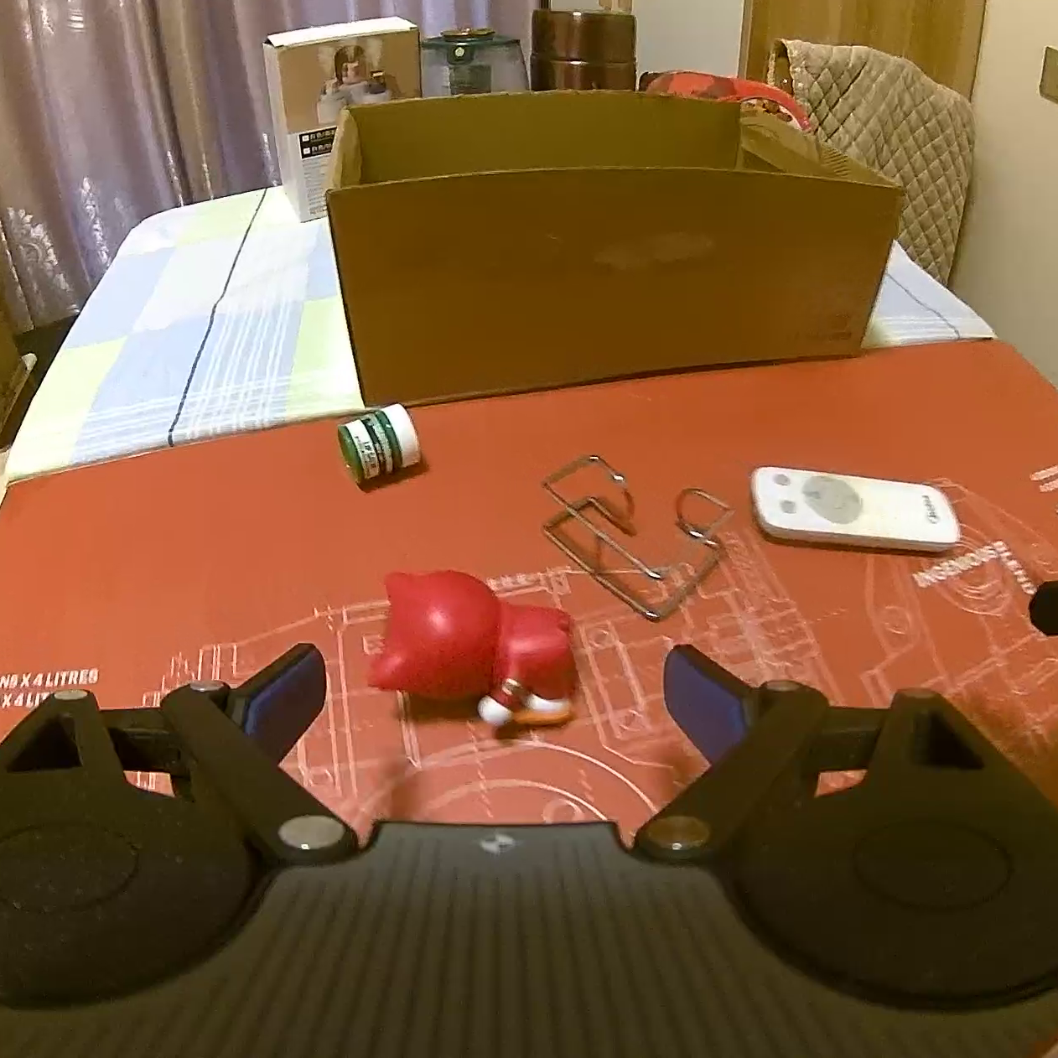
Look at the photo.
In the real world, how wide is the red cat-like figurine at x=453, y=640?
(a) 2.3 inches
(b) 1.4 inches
b
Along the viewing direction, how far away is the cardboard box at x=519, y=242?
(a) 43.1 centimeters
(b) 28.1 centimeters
b
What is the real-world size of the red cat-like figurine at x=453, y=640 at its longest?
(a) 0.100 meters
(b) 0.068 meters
b
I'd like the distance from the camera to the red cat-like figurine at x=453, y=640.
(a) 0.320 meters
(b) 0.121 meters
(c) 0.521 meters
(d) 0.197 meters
d
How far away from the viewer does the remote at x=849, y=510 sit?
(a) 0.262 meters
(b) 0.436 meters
a
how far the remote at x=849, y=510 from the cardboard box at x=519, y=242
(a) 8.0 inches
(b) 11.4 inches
a
